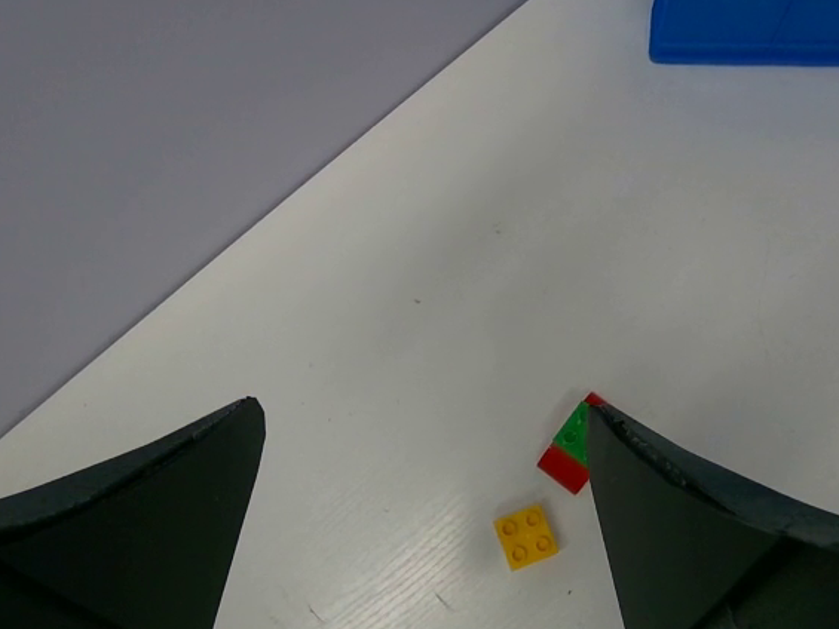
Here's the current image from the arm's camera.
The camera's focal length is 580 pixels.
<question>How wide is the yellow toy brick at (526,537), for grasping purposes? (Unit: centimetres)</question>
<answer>3.2</answer>
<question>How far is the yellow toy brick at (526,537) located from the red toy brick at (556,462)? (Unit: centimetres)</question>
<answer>5.1</answer>
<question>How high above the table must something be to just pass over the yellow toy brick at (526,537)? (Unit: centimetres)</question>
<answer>2.2</answer>
